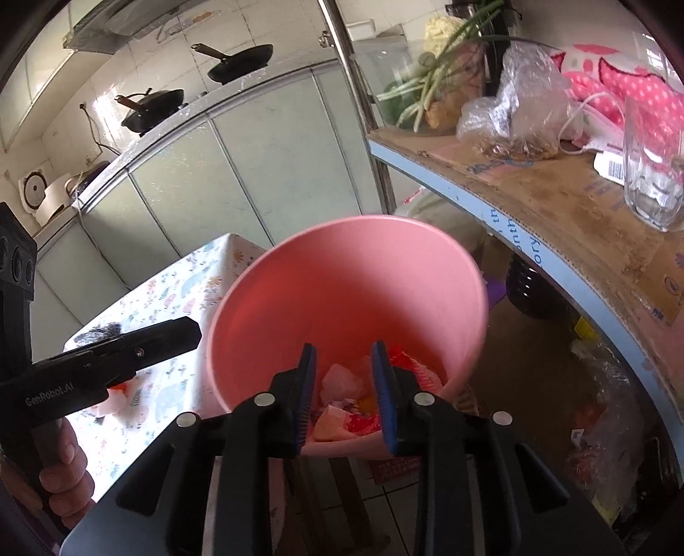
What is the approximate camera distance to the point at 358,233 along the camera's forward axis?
269 mm

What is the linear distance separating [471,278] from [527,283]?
42.4cm

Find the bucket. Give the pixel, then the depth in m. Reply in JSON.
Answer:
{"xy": [342, 291], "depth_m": 0.304}

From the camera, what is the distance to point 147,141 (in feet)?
2.131

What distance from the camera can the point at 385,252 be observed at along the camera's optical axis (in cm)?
26.8

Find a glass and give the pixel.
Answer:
(650,170)

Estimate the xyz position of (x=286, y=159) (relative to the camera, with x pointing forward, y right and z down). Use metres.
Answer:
(0.871, -0.208, -0.449)

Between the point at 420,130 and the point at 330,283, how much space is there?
0.886 ft

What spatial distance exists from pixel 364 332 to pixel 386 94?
36.0 centimetres

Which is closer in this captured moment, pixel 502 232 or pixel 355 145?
pixel 502 232

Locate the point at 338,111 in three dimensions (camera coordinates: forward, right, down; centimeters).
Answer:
(80.0, -1.8, -61.1)

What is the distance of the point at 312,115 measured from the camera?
2.597 feet

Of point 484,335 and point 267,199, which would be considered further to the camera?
point 267,199

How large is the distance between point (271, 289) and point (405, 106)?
0.328 m

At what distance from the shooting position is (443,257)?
21.3cm

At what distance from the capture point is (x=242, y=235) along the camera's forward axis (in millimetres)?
1010

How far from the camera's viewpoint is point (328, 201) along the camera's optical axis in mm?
1021

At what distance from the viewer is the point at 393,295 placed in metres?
0.295

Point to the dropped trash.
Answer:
[342,380]

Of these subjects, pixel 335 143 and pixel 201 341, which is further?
pixel 335 143
